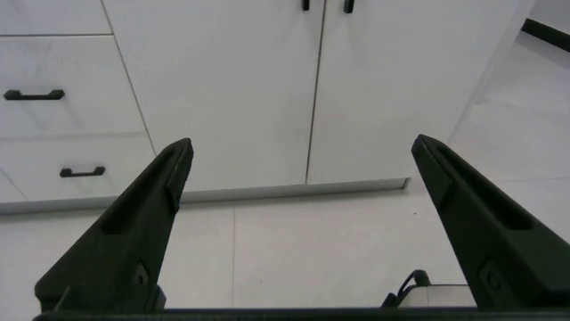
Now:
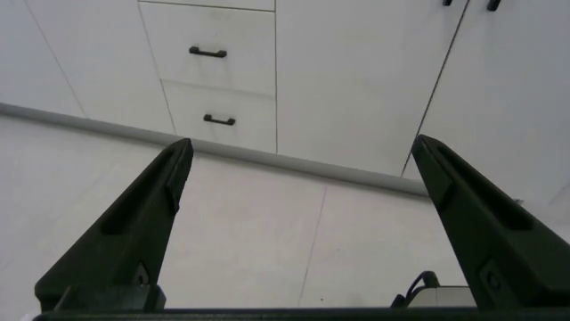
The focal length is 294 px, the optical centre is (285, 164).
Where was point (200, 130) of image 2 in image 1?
[62, 189]
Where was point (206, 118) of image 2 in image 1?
[63, 173]
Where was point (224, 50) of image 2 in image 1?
[60, 89]
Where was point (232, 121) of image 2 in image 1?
[101, 170]
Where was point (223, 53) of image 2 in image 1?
[59, 93]
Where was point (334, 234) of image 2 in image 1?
[253, 266]
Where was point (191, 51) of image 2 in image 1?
[8, 97]
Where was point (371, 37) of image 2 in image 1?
[237, 51]
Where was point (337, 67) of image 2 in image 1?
[208, 88]
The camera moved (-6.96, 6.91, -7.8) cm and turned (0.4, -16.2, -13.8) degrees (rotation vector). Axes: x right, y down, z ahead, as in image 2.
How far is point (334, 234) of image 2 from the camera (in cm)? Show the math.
Same point in image 1: (253, 266)
Lens distortion: small
Without the rotation = (253, 266) rotated by (-0.4, 16.2, 13.8) degrees = (312, 267)
Disparity in y = 267 - 234 = 33 px
Pixels from centre = 267 - 164 = 103 px
Depth = (focal length * move down - pixels from centre * move ahead) / disparity = (294 * 6.91 - 103 * (-7.8)) / 33 = (2031.54 - (-803.4)) / 33 = 2834.94 / 33 = 85.9 cm
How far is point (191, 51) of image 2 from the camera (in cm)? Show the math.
Same point in image 1: (8, 97)
Lens distortion: small
Without the rotation = (8, 97) rotated by (-0.4, 16.2, 13.8) degrees = (152, 67)
Disparity in x = 152 - 191 = -39 px
Pixels from centre = 152 - 285 = -133 px
Depth = (focal length * move right - pixels from centre * move ahead) / disparity = (294 * (-6.96) - (-133) * (-7.8)) / (-39) = (-2046.24 - 1037.4) / (-39) = -3083.64 / (-39) = 79.1 cm
